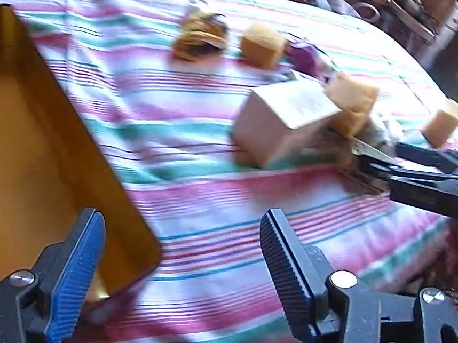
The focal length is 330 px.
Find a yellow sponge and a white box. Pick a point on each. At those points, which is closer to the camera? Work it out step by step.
Yellow sponge: at (261, 46), depth ≈ 40.3 cm
White box: at (279, 118), depth ≈ 25.6 cm
Compare the depths: 25.6 < 40.3
Closer to the camera: white box
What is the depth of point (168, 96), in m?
0.315
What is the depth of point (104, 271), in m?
0.190
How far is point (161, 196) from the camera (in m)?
0.239
